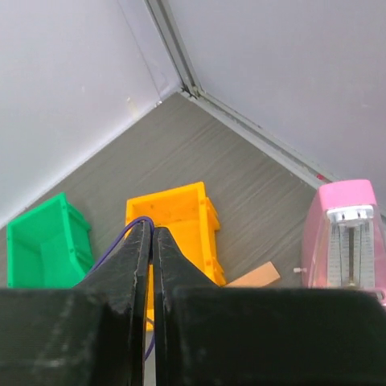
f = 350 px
Query: Find the depth of the pink metronome @ (x=350, y=241). Answer in m.
Result: 0.294 m
Query: How much further from the camera does the spot at (x=144, y=38) appear to be than the spot at (x=372, y=151), in m?
Result: 0.226 m
Query: What's the distance to the spot at (x=323, y=233) from the camera position, in m?
Result: 0.298 m
Query: depth of the spot at (x=243, y=249)
Answer in m.
Result: 0.499 m
Query: Compared with the spot at (x=290, y=282), is the spot at (x=325, y=231) farther from the camera?
Result: No
